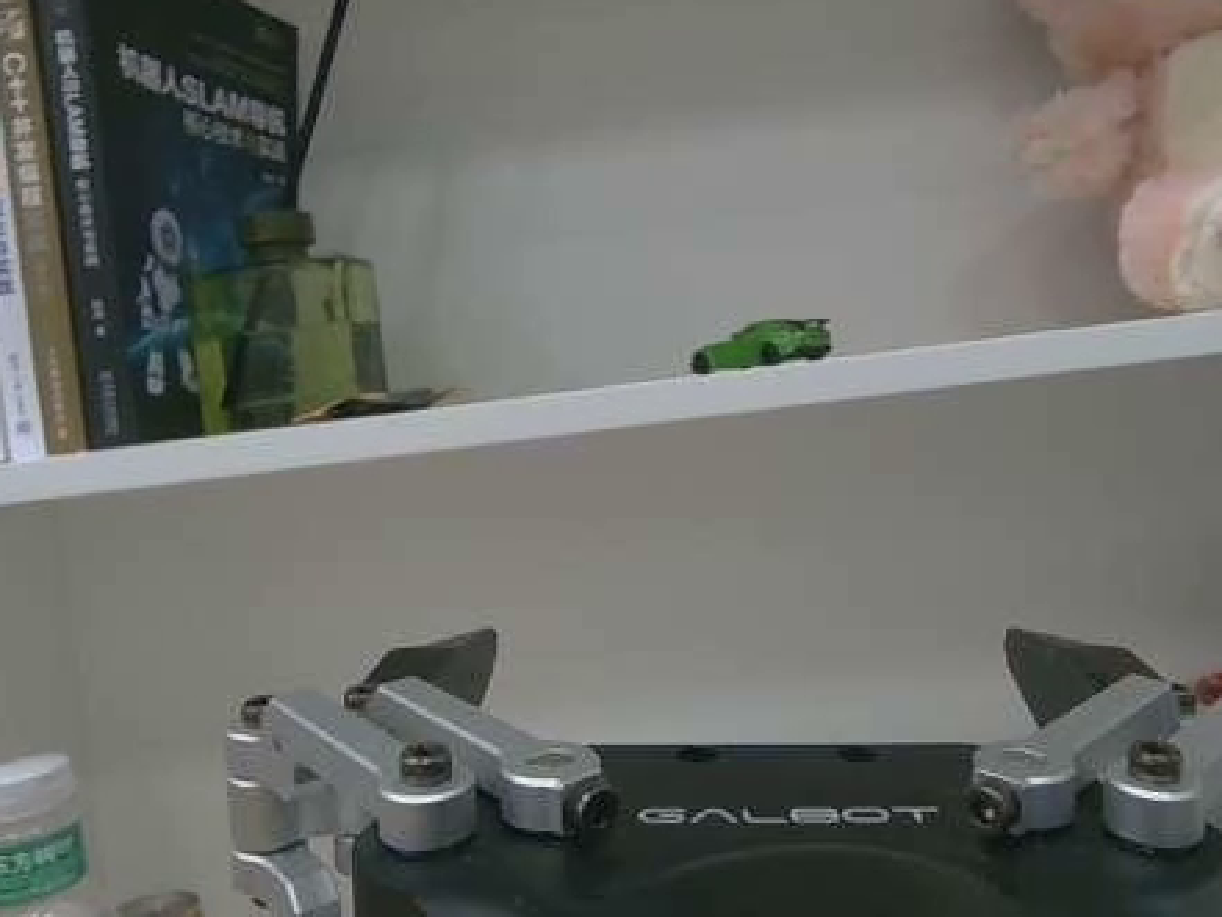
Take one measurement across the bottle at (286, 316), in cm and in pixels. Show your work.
True size ≈ 9.5 cm
Edge pixels: (195, 327), (374, 307)
Size in pixels = √((374 - 195)² + (327 - 307)²) = 180 px
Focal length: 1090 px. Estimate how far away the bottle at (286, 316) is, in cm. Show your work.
Distance from the camera = focal length · true size / size in pixels = 1090 · 9.5 / 180 = 57.5 cm
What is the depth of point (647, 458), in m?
0.707
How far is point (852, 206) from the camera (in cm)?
70.1
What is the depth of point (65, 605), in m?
0.710
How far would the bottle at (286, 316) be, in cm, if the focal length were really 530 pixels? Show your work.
Distance from the camera = focal length · true size / size in pixels = 530 · 9.5 / 180 = 28.0 cm
